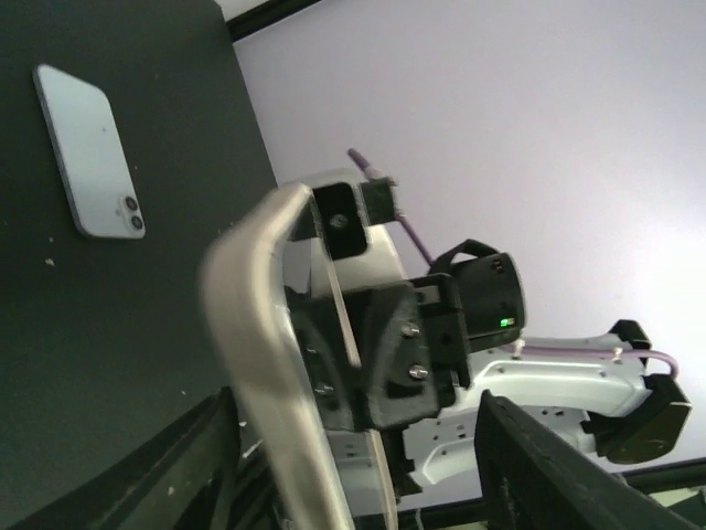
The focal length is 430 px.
**Question:** How far from the camera would you say the phone at [89, 151] is? Reply in plain English.
**Answer:** The depth is 36.5cm.

**Question:** is pixel [521, 300] further away than 70cm from cam
(Y/N)
**Answer:** N

**Question:** does pixel [190, 496] sit further than 11cm away from the lens
(Y/N)
**Answer:** N

